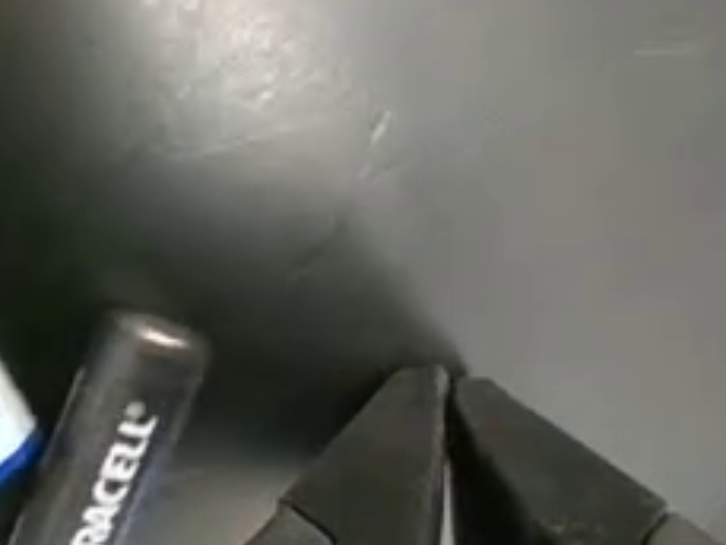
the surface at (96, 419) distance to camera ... 0.094 m
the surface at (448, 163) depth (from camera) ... 0.102 m
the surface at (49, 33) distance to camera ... 0.087 m
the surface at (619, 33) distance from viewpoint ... 0.104 m
